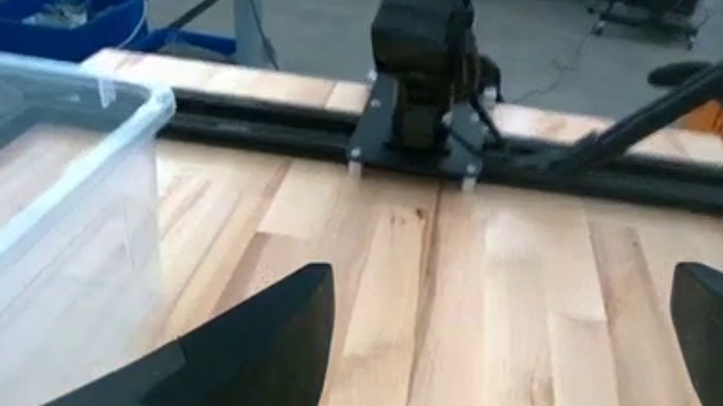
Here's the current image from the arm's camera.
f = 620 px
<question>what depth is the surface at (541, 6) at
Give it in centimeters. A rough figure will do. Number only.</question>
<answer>378</answer>
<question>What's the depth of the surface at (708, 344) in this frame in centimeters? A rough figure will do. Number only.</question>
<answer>9</answer>
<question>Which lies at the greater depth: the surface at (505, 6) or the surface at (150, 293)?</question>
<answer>surface at (505, 6)</answer>
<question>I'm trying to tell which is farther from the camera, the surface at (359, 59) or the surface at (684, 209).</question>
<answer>surface at (359, 59)</answer>
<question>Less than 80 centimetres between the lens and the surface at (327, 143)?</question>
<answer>yes</answer>
